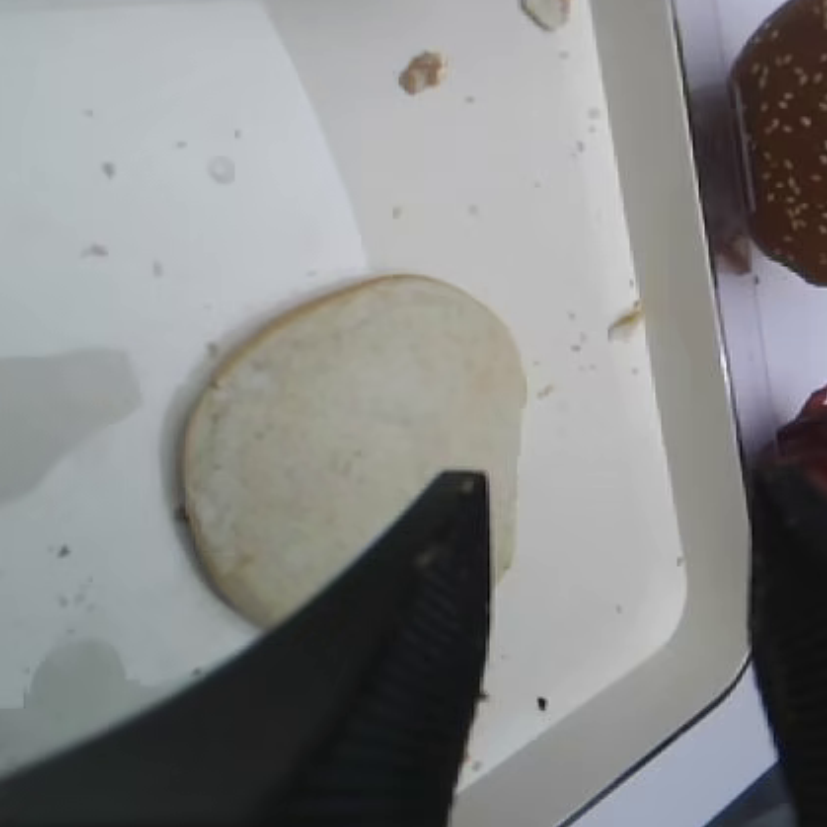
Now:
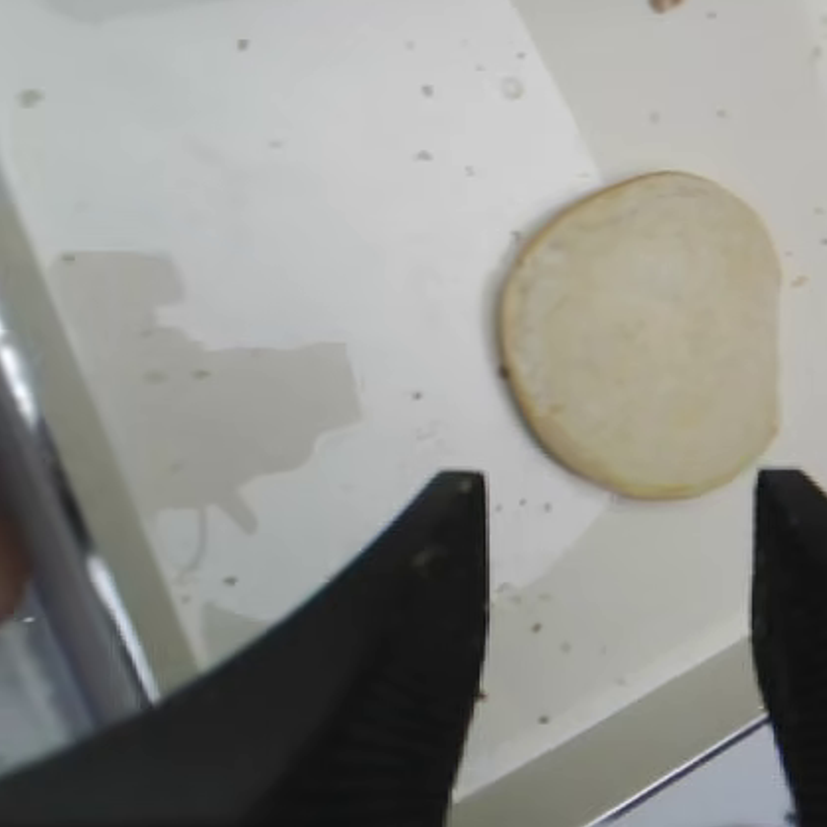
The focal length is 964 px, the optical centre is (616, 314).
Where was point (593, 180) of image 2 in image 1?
[315, 280]
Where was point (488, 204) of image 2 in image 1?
[176, 309]
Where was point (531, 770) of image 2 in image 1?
out of view
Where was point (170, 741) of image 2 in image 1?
on the gripper
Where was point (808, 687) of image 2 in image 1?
on the gripper
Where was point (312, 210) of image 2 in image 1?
out of view
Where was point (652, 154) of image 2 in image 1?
[389, 251]
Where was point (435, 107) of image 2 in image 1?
[109, 189]
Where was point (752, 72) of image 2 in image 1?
[508, 163]
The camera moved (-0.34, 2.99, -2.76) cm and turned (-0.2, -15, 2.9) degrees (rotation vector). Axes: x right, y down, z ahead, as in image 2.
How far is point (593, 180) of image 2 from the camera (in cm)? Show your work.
Same point in image 1: (315, 280)
Lens distortion: small
Without the rotation = (315, 280) rotated by (0.2, 15, -2.9) degrees = (575, 287)
Disparity in y = 287 − 180 = 107 px
Pixels from centre = 287 − 314 = -27 px
Depth = (focal length × move down − pixels from centre × move ahead) / disparity = (964 × 2.99 − (-27) × (-2.76)) / 107 = (2882.36 − 74.52) / 107 = 2807.84 / 107 = 26.2 cm
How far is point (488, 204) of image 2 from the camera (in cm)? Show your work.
Same point in image 1: (176, 309)
Lens distortion: small
Without the rotation = (176, 309) rotated by (0.2, 15, -2.9) degrees = (454, 321)
Disparity in y = 321 − 204 = 117 px
Pixels from centre = 321 − 314 = 7 px
Depth = (focal length × move down − pixels from centre × move ahead) / disparity = (964 × 2.99 − 7 × (-2.76)) / 117 = (2882.36 − (-19.32)) / 117 = 2901.68 / 117 = 24.8 cm
